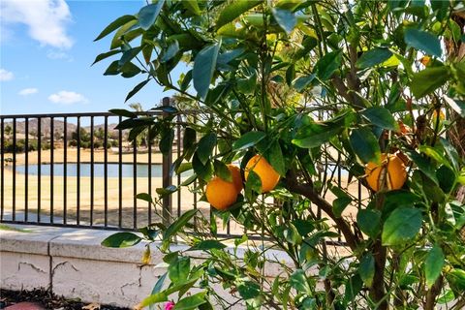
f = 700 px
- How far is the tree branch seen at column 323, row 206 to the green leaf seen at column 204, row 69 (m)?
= 0.49
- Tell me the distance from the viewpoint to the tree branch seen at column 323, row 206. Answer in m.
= 1.51
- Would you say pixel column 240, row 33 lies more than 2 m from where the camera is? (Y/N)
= N.
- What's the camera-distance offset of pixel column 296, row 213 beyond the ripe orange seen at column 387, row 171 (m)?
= 0.40
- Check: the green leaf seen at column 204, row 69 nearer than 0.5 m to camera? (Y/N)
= N.
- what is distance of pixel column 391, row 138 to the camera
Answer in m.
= 1.42
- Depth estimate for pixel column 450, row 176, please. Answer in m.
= 1.28
